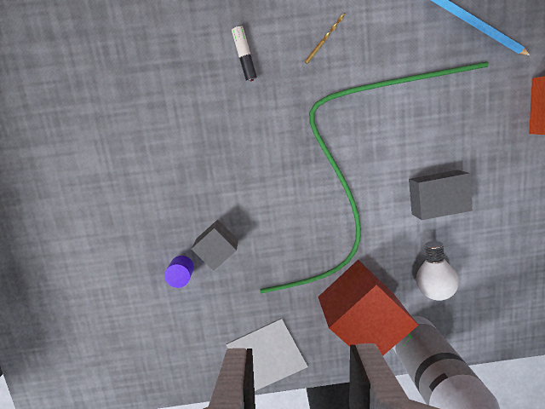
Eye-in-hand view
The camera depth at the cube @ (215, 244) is 33 centimetres.
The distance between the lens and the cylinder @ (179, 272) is 34 centimetres.
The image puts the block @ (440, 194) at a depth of 33 centimetres.
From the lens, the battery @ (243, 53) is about 31 centimetres away.
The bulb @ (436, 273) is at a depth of 34 centimetres.
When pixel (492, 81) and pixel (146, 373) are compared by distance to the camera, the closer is pixel (492, 81).
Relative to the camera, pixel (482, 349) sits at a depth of 40 centimetres.
